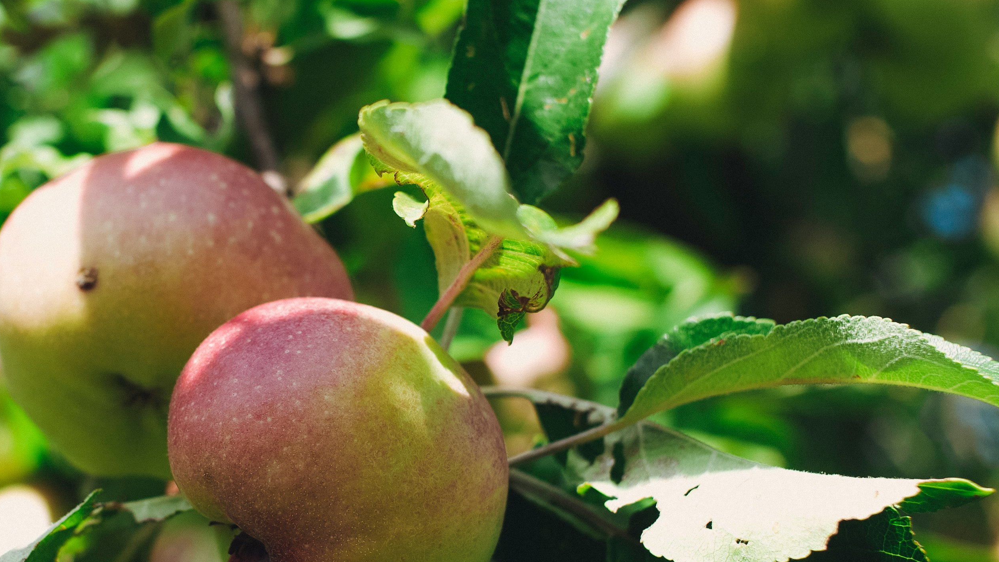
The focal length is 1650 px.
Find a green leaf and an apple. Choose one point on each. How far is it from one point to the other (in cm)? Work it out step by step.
Green leaf: pixel (835, 364), depth ≈ 30.6 cm
Apple: pixel (136, 290), depth ≈ 32.9 cm
Offset in the image plane ≈ 13.3 cm
Depth offset = 32.9 - 30.6 = 2.3 cm
Distance = sqrt(offset in the image plane^2 + depth offset^2) = sqrt(13.3^2 + 2.3^2) = 13.5 cm
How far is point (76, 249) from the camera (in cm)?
33.7
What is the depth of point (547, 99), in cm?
34.6
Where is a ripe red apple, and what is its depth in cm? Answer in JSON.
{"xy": [338, 476], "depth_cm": 28.9}
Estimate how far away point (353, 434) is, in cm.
29.1
